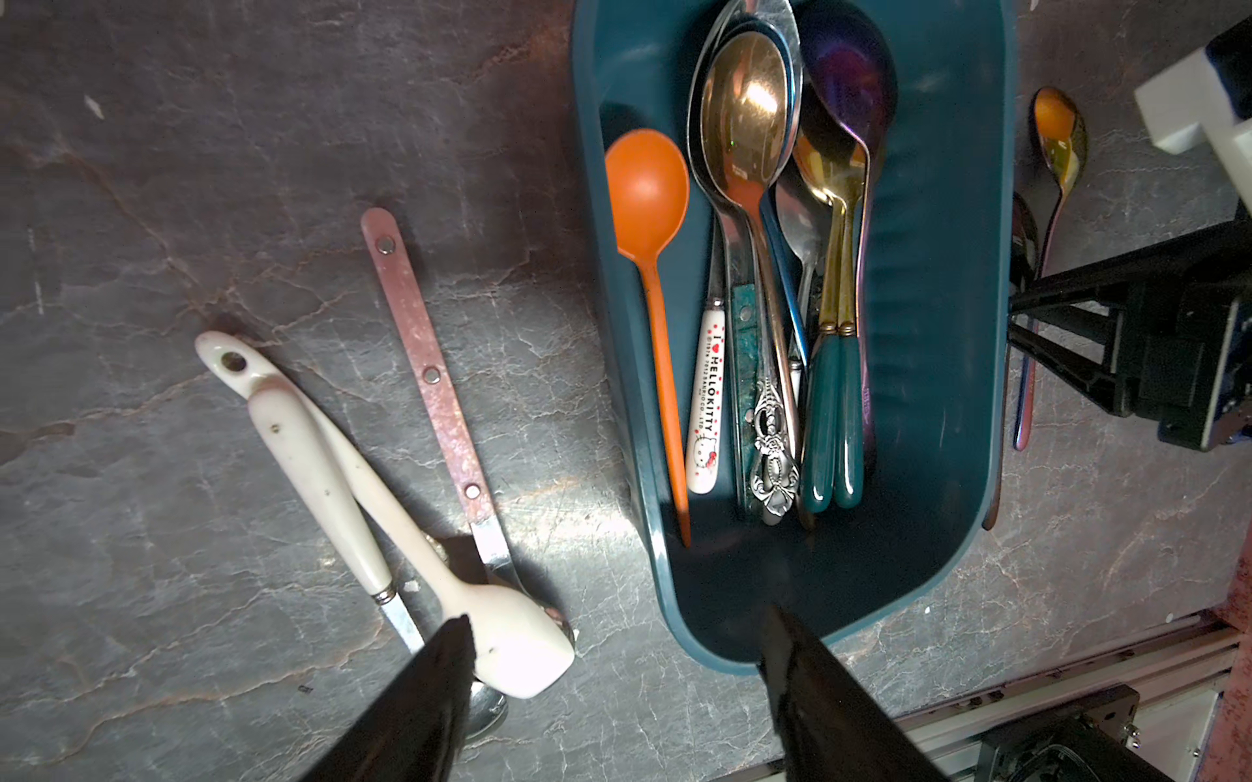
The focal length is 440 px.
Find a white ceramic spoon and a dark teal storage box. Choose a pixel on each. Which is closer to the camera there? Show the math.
White ceramic spoon: at (523, 650), depth: about 18.1 cm
Dark teal storage box: at (880, 552), depth: about 21.0 cm
Depths: 18.1 < 21.0
Answer: white ceramic spoon
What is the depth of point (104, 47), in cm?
13.1
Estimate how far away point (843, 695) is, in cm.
6.9
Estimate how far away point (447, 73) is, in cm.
15.9
